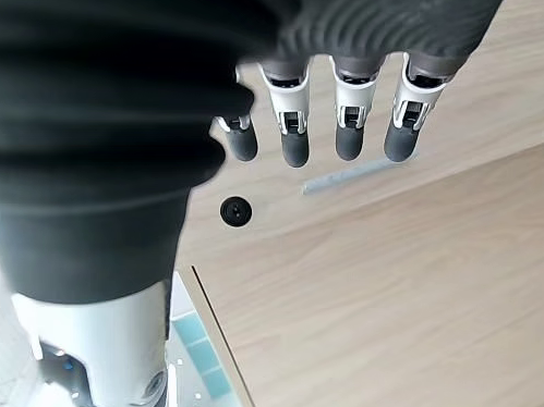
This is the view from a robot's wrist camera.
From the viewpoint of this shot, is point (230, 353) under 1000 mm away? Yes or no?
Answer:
yes
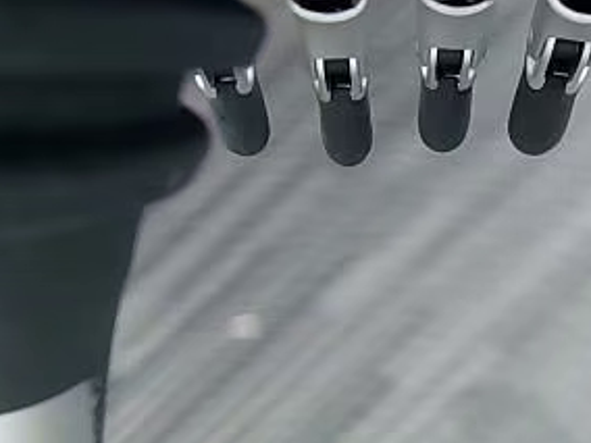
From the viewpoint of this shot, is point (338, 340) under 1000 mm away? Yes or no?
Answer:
yes
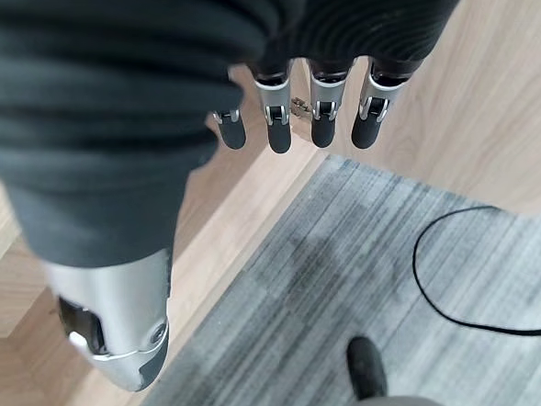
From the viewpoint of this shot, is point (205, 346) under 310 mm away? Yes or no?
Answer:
no
